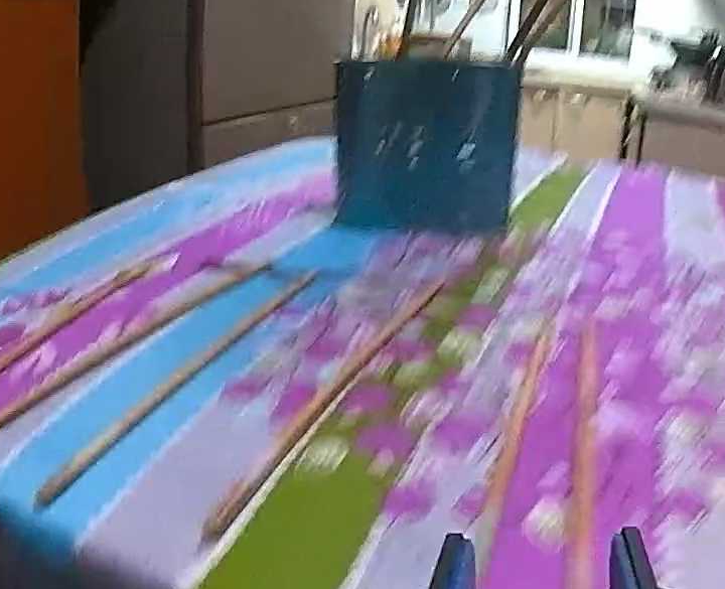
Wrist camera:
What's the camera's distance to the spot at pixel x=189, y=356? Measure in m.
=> Approx. 0.322 m
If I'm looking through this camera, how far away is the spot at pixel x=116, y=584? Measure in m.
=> Approx. 0.187 m
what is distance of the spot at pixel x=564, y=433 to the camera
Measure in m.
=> Approx. 0.238 m
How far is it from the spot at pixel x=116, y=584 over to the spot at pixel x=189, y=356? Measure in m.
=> Approx. 0.149 m
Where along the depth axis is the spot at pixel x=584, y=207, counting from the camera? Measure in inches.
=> Approx. 22.1 in
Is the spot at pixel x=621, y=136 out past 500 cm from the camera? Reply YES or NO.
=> NO
